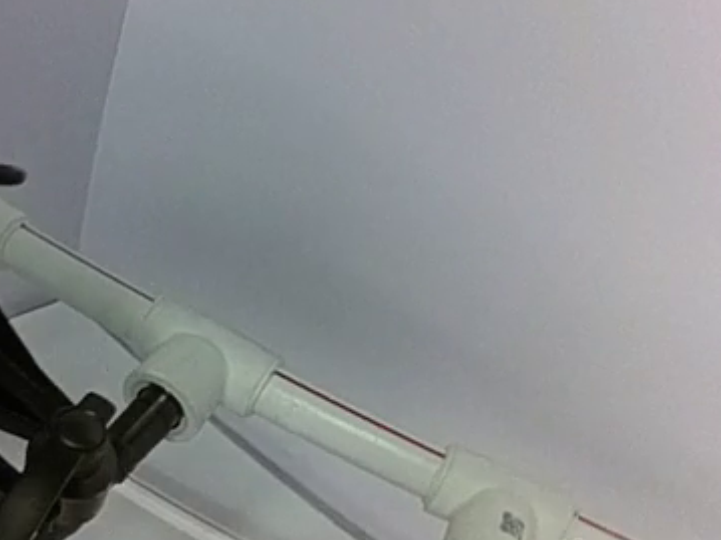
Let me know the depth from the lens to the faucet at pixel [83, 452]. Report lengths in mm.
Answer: It's roughly 188 mm from the lens.
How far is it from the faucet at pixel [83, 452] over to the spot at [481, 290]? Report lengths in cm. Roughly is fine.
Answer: Roughly 47 cm.
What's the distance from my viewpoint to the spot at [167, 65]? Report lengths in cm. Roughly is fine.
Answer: Estimated at 72 cm.
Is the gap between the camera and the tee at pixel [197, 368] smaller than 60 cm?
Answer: yes
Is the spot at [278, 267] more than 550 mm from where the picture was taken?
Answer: yes
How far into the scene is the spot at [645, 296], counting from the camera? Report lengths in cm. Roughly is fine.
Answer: I'd estimate 54 cm.
